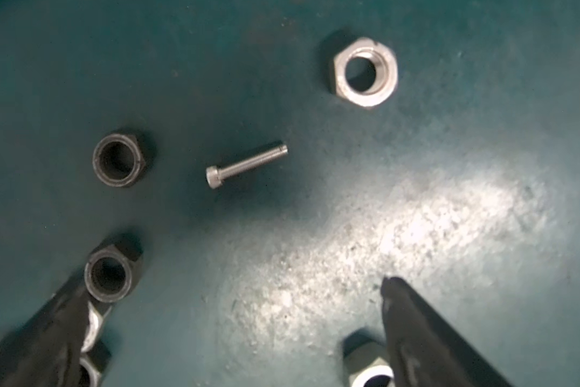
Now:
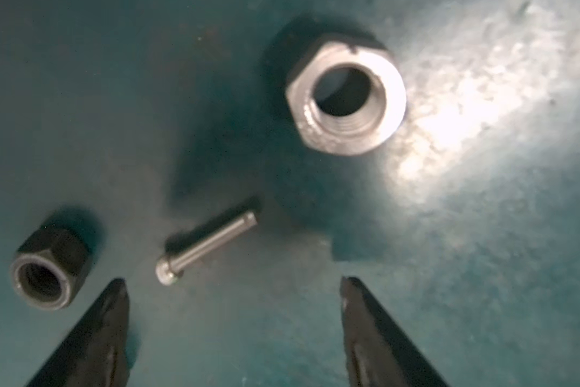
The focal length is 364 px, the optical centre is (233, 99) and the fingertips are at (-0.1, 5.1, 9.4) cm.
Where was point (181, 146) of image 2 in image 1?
[249, 90]
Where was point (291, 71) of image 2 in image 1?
[333, 55]
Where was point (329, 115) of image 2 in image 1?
[350, 85]
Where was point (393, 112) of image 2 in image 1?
[391, 83]
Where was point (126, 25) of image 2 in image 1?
[240, 5]
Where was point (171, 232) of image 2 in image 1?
[223, 151]
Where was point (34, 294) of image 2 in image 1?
[105, 171]
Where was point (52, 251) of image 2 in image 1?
[138, 136]
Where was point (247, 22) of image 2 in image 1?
[313, 23]
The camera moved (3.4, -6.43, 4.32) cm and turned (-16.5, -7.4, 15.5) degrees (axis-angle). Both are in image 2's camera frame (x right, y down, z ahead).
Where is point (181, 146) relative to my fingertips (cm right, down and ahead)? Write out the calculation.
Match in image 1: (249, 90)
Lens distortion: small
Corrected for the turn = (249, 90) rotated by (16.5, 7.4, -15.5) degrees = (280, -29)
Disparity in y = -29 - 146 = -175 px
Pixels from centre = -29 - 99 = -128 px
Depth = (focal length · move down - pixels from centre · move ahead) / disparity = (364 · (-6.43) - (-128) · 4.32) / (-175) = (-2340.52 - (-552.96)) / (-175) = -1787.56 / (-175) = 10.2 cm
Right of the camera = (x - centre x) · depth / focal length = (181 - 233) · 10.2 / 364 = -1.5 cm
Down from the camera = (y - centre y) · depth / focal length = (146 - 99) · 10.2 / 364 = 1.3 cm
Offset = (right, down, depth) - fingertips = (-1.5, 1.3, 10.2) - (-0.1, 5.1, 9.4) = (-1.4, -3.8, 0.8) cm
Between the fingers? no
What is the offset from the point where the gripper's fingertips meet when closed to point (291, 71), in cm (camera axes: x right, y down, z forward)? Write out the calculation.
Match in image 1: (333, 55)
Lens distortion: small
Corrected for the turn = (333, 55) rotated by (16.5, 7.4, -15.5) degrees = (364, -99)
Disparity in y = -99 - 71 = -170 px
Pixels from centre = -99 - 99 = -198 px
Depth = (focal length · move down - pixels from centre · move ahead) / disparity = (364 · (-6.43) - (-198) · 4.32) / (-170) = (-2340.52 - (-855.36)) / (-170) = -1485.16 / (-170) = 8.7 cm
Right of the camera = (x - centre x) · depth / focal length = (291 - 233) · 8.7 / 364 = 1.4 cm
Down from the camera = (y - centre y) · depth / focal length = (71 - 99) · 8.7 / 364 = -0.7 cm
Offset = (right, down, depth) - fingertips = (1.4, -0.7, 8.7) - (-0.1, 5.1, 9.4) = (1.5, -5.8, -0.7) cm
Between the fingers? no
